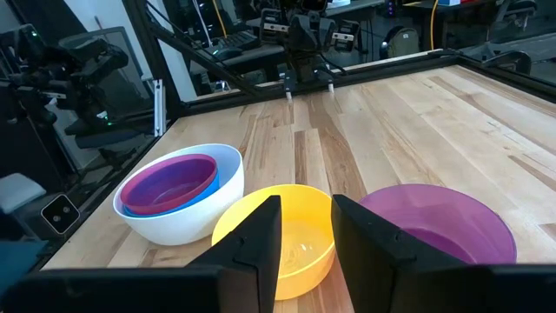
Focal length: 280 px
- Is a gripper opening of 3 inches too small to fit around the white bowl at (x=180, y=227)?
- yes
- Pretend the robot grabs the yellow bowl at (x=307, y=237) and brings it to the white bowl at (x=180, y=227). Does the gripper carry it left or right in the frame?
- left
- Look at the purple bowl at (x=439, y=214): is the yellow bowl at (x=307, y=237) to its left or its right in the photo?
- left
